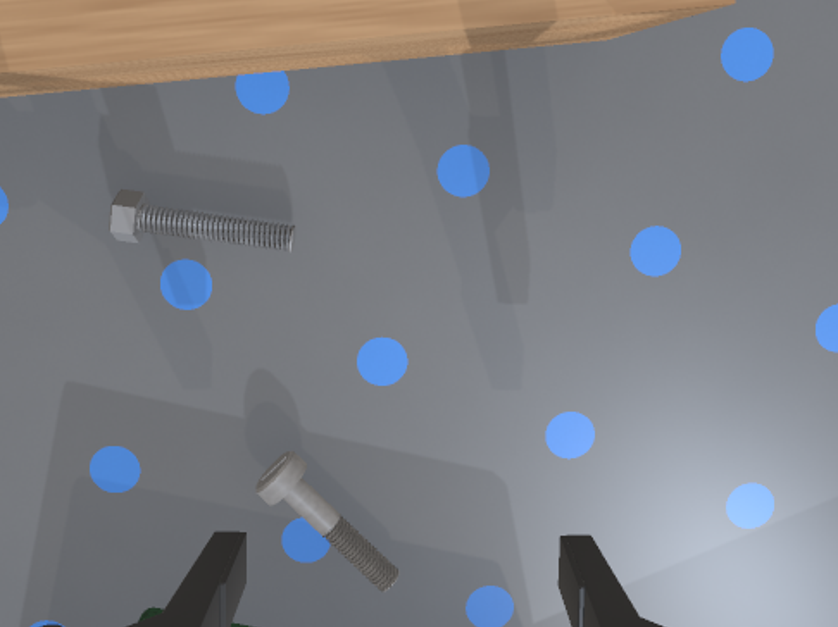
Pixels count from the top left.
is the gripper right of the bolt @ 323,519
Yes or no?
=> Yes
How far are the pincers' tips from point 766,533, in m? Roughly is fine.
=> Estimated at 0.09 m.
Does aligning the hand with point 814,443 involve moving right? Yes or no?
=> Yes
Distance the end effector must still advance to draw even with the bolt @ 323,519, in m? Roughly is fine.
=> 0.02 m in the pointing direction.
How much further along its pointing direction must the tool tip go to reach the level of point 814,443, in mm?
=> About 27 mm along the axis.
